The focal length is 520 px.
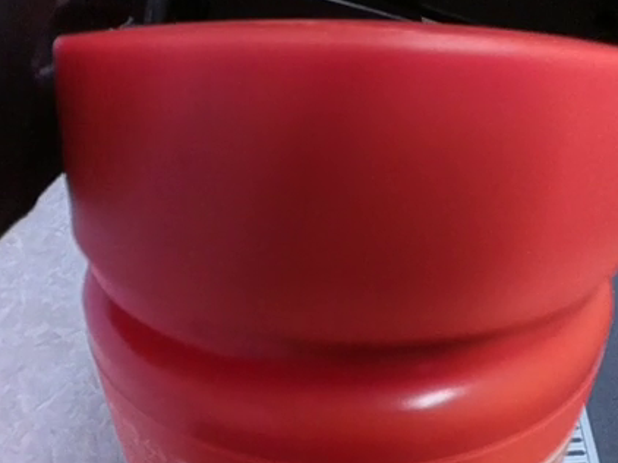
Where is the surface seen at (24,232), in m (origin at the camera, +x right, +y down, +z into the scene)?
(-0.354, 0.003, 0.577)

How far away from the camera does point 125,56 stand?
0.04 metres

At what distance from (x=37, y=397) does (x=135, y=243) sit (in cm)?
40.0

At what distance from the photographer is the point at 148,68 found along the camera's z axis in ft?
0.12

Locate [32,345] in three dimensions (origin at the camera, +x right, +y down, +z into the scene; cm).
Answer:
(-24.8, 10.3, 41.4)

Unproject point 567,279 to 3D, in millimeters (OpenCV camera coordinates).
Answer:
(23, 4, 43)

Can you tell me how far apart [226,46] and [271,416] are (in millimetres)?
30

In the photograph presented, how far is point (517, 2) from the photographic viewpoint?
8.9 cm

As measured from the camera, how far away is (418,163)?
35 millimetres

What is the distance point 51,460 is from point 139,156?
0.36 metres

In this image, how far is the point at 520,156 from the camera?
0.04 metres

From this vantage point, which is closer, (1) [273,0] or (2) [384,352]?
(2) [384,352]

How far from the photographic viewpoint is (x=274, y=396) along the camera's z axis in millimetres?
43

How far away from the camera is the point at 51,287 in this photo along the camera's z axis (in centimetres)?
48.3

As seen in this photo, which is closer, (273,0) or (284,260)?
(284,260)

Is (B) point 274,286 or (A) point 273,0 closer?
(B) point 274,286

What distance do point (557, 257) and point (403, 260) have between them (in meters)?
0.01

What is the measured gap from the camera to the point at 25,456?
0.31 metres

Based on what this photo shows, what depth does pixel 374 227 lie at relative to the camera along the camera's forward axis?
1.46 inches

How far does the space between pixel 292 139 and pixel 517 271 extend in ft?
0.07
